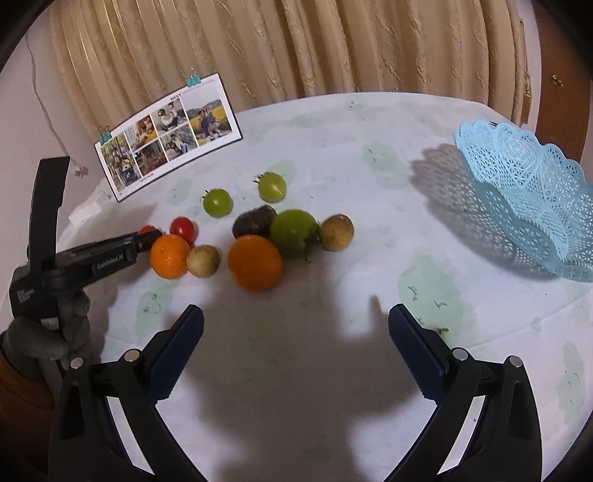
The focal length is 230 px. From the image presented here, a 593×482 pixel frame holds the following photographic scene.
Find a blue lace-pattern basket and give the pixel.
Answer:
(526, 200)

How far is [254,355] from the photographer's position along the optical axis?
13.4 centimetres

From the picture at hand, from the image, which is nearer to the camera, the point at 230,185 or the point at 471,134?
the point at 471,134

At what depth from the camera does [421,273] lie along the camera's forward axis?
143 mm

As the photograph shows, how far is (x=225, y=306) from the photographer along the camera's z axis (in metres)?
0.162

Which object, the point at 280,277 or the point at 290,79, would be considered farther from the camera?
the point at 290,79

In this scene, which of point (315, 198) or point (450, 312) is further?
point (315, 198)

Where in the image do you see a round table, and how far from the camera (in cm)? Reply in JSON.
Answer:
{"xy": [371, 156], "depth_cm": 25.1}

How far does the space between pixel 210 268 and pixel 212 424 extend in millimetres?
117

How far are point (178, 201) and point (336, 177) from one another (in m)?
0.210

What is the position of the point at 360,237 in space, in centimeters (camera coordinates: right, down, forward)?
(5.3, -0.4, 17.6)

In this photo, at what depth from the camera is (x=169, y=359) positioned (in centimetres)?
7.0

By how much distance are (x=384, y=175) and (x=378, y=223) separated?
2.88 inches

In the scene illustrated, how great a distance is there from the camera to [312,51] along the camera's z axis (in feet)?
1.851

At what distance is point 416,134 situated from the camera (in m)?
0.271

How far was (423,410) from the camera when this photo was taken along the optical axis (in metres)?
0.086

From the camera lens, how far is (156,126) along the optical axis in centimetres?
32.1

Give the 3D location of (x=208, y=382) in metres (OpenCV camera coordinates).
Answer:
(-0.057, 0.093, 0.124)

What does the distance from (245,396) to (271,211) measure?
0.139 m
